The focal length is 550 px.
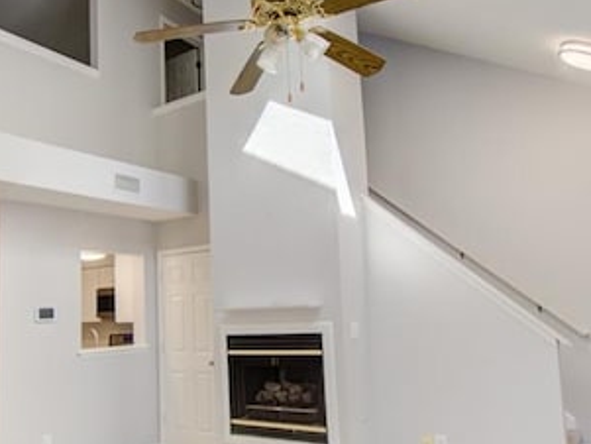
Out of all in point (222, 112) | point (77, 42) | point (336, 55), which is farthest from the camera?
point (77, 42)

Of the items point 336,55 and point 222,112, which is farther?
point 222,112

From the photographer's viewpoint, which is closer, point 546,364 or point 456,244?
point 546,364

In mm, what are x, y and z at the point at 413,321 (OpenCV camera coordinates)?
(897, 781, 4342)

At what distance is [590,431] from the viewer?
15.3ft

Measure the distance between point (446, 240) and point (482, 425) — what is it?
184 centimetres

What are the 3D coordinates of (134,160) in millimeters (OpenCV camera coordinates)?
(-1673, -628, 5576)

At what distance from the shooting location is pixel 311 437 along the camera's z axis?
411 cm

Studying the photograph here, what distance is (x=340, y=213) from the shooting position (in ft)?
13.8

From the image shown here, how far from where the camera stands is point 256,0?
252cm

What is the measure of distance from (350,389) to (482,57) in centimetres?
319

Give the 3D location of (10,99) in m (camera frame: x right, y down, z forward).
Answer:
(-2.35, -1.01, 4.39)

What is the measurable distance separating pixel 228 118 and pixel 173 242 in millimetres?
1681

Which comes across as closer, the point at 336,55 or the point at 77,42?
the point at 336,55

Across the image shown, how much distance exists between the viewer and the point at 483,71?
5315 millimetres

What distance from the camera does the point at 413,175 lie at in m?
5.56

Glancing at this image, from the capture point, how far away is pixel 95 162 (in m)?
4.48

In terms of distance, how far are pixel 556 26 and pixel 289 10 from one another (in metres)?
2.23

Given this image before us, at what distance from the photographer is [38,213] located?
4.68 metres

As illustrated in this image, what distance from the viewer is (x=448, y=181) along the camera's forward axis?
5.39 m

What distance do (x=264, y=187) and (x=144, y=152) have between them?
1.88 m

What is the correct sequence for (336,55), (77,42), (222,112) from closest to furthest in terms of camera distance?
(336,55) → (222,112) → (77,42)

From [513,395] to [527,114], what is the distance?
8.10ft
